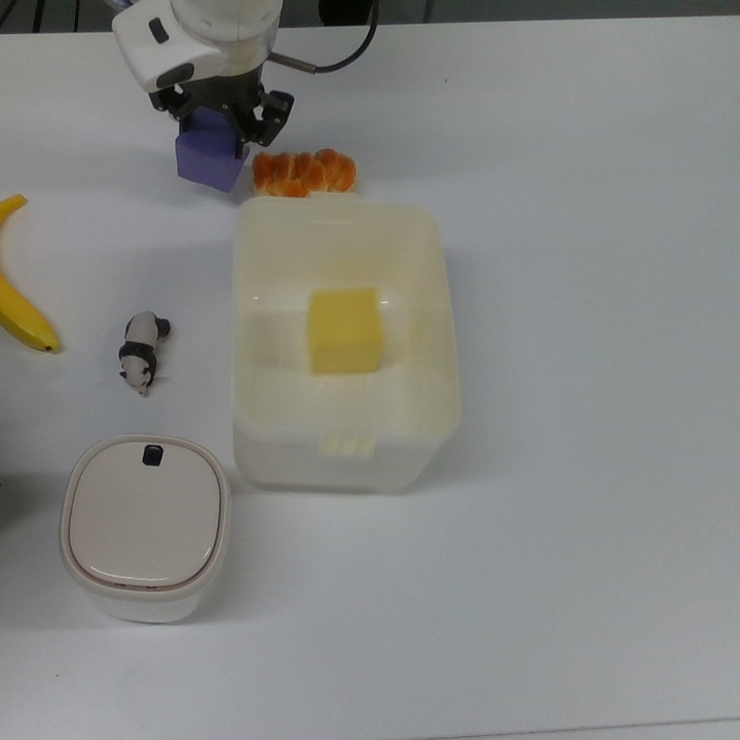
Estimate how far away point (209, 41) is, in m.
0.703
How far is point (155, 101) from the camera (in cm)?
86.8
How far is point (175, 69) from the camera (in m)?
0.715
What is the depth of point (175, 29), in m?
0.708
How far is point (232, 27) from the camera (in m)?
0.685
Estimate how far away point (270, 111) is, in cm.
83.6
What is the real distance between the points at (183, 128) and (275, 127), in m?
0.106
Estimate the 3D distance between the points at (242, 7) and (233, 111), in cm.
16.8
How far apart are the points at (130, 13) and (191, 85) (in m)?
0.087
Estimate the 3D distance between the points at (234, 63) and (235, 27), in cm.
4.4
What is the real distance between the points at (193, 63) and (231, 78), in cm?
5.2
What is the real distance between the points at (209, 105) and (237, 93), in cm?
6.9
